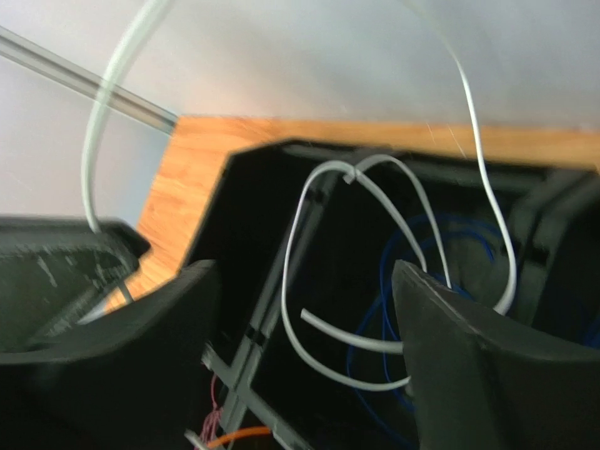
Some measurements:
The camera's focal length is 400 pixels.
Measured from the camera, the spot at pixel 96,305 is 10.6 cm away.
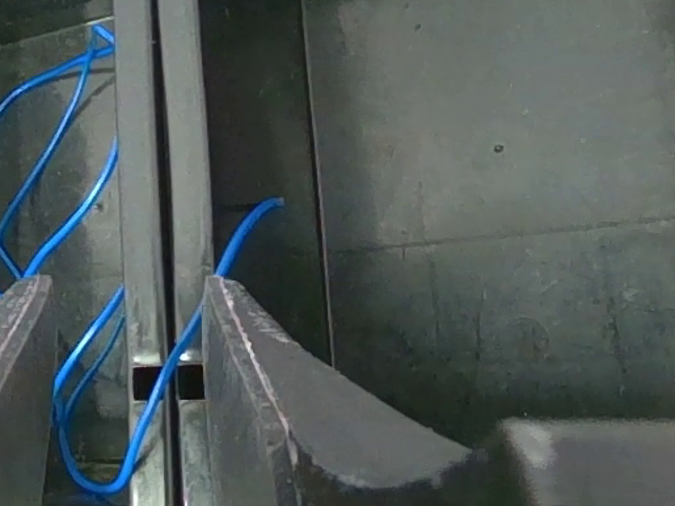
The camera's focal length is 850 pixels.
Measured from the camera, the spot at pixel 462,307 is 23.5 cm away.
